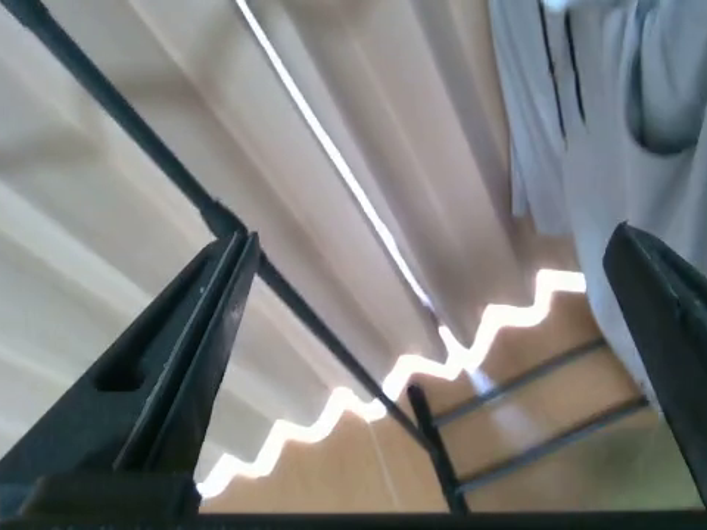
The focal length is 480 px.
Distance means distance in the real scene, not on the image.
The vector from point x=90, y=40 to point x=525, y=446 has a length of 107.6cm.
Of point x=90, y=40 and point x=448, y=421, the one farther from the camera is point x=448, y=421.
The distance from the camera to point x=525, y=446 comes out to 105.2cm.
In camera coordinates, point x=108, y=252 has a depth of 77.1cm.
From where the picture was taken, point x=466, y=212 is about 94.0cm away.
The straight-line distance between point x=108, y=252 and point x=466, y=212 is 63.0cm.
The camera sees point x=333, y=22 at a depth of 66.8cm.
